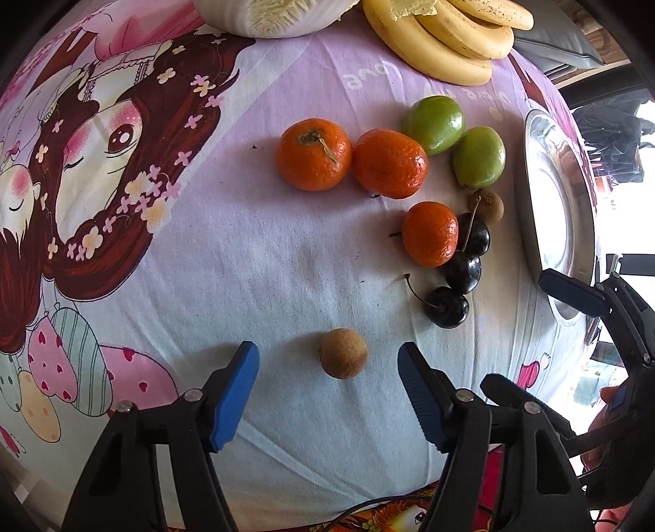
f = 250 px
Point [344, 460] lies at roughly 5.4 in from the camera.
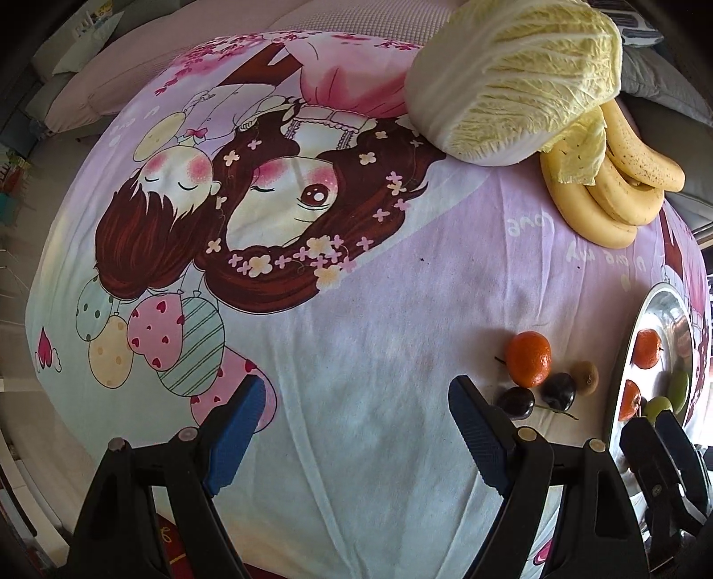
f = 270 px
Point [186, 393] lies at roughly 8.2 in from the camera.
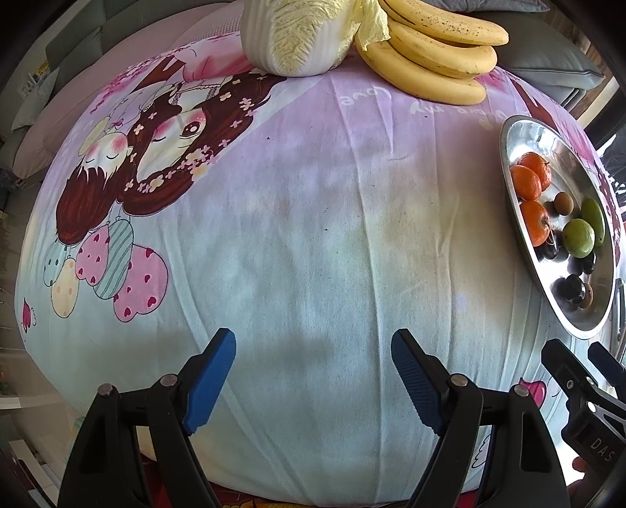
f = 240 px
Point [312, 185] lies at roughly 6.9 in from the camera.
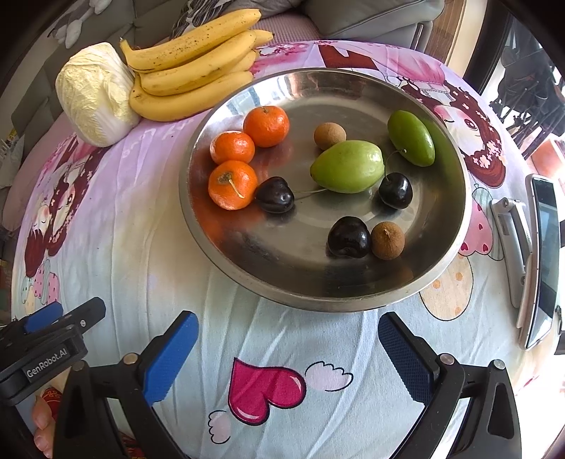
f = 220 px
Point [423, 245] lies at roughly 5.5 in from the camera.
